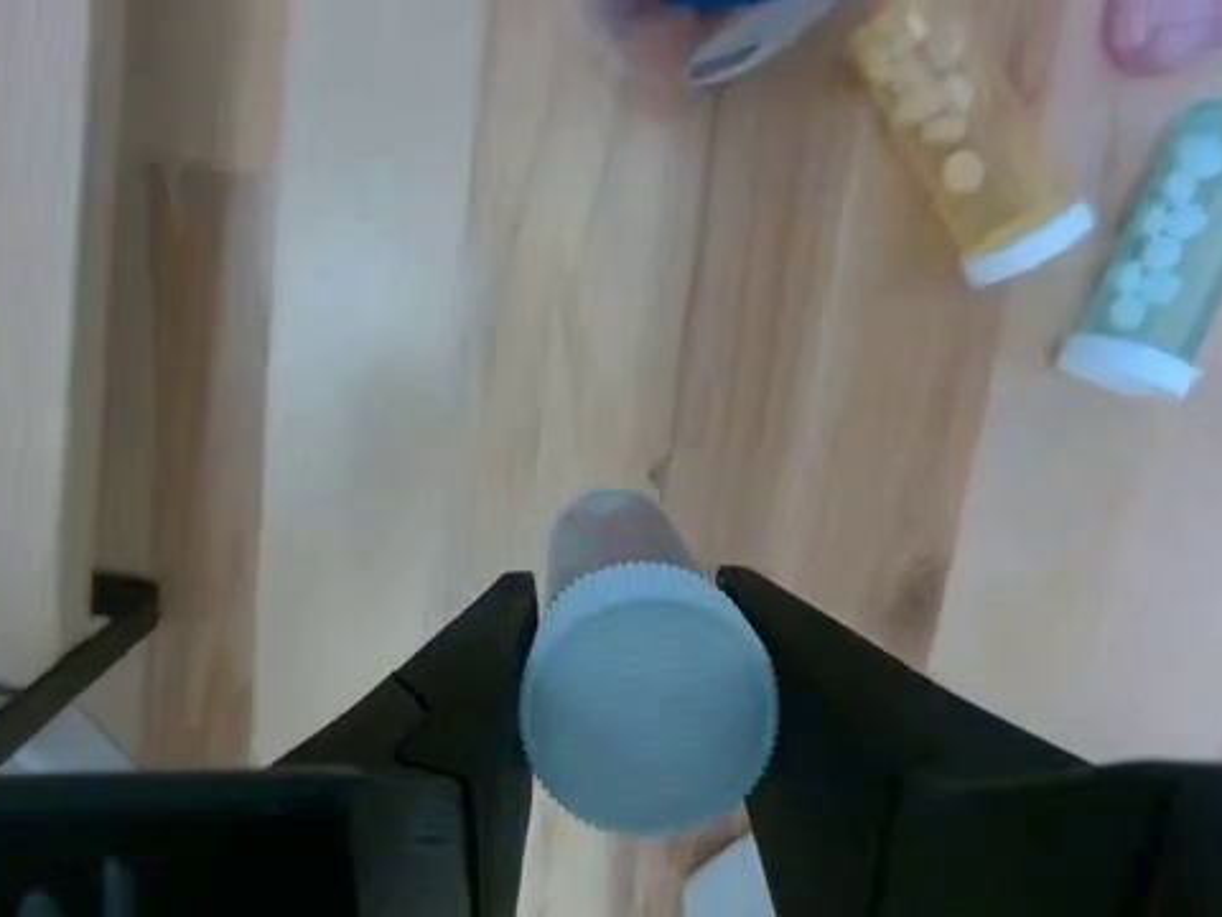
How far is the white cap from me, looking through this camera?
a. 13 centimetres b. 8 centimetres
b
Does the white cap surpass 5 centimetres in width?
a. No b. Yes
a
